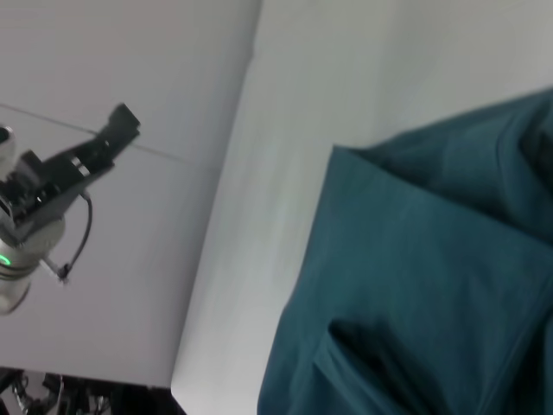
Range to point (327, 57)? 61.3 centimeters.
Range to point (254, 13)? 99.8 centimeters.
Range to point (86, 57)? 89.6 centimeters.
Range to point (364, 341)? 33.0 centimeters.
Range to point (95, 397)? 179.9 centimeters.
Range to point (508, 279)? 25.4 centimeters.
